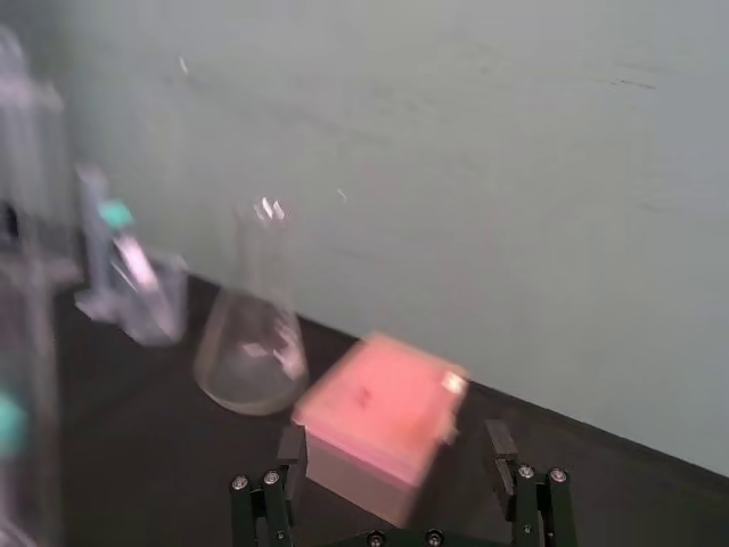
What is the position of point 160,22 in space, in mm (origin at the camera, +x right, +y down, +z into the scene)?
(-329, -408, 700)

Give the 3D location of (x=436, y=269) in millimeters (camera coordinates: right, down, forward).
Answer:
(101, -17, 672)

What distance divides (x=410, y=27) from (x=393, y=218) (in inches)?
9.96

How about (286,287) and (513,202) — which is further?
(286,287)

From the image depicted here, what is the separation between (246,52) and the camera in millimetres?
667

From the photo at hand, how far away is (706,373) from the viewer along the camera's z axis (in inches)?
23.06

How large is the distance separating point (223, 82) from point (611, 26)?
536 mm

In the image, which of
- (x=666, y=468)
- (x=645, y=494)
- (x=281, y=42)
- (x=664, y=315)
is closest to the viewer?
(x=645, y=494)

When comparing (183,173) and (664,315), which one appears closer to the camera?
(664,315)

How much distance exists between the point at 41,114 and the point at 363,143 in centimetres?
65.7

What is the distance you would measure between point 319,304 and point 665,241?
1.675 feet

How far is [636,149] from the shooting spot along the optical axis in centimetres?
53.3

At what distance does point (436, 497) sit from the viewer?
11.35 inches

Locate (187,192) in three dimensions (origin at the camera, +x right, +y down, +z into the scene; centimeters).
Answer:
(-32.0, -15.7, 78.9)

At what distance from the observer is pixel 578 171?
0.563 metres

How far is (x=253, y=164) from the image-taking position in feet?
2.378

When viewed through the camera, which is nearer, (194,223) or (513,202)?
(513,202)

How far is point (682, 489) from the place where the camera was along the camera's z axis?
0.366 m

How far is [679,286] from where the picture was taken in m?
0.564

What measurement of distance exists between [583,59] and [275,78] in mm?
418

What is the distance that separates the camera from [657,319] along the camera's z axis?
0.585 metres

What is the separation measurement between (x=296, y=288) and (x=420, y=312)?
220mm

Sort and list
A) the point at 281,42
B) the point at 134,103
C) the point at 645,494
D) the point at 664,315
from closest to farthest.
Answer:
the point at 645,494 < the point at 664,315 < the point at 281,42 < the point at 134,103
